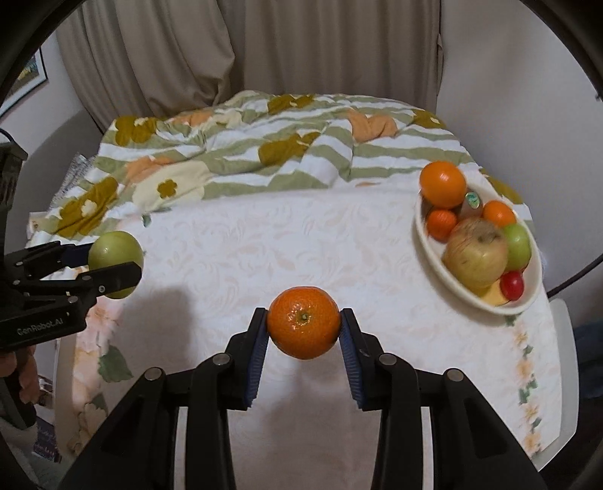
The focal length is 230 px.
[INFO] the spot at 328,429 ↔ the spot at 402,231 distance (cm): 23
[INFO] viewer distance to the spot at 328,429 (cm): 15
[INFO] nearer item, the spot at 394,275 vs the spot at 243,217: spot at 394,275
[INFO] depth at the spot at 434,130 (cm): 73
